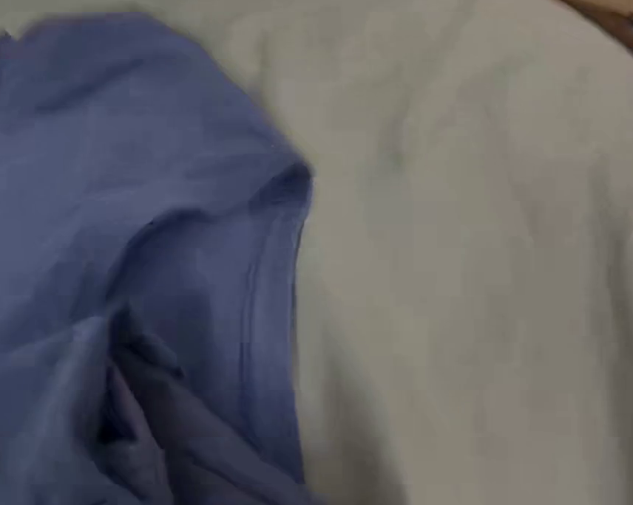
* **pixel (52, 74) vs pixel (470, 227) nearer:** pixel (470, 227)
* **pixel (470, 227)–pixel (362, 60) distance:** 13.3 centimetres
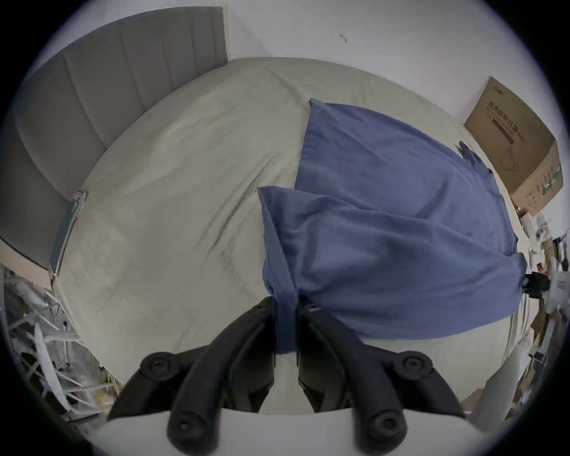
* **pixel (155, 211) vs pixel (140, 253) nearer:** pixel (140, 253)
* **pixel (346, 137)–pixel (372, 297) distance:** 20.6 centimetres
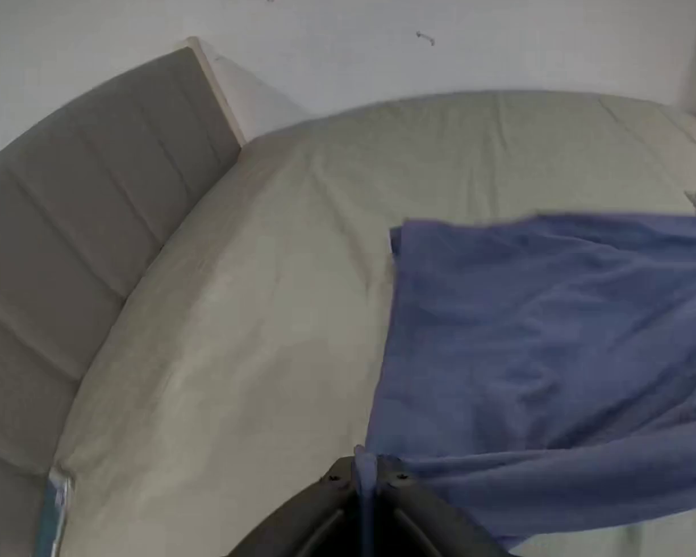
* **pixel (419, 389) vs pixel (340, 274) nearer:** pixel (419, 389)
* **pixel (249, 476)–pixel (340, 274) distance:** 21.7 centimetres
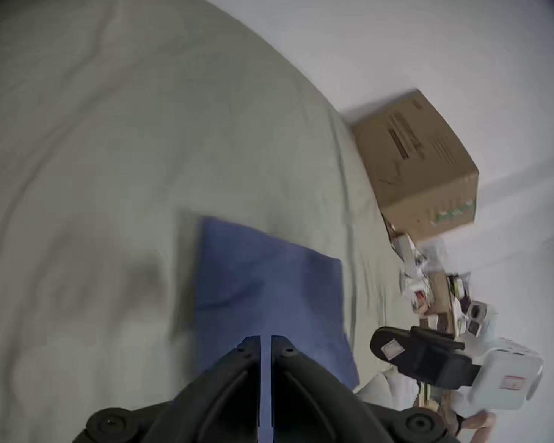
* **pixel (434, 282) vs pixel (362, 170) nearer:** pixel (362, 170)
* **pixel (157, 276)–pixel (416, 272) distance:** 113.8 centimetres
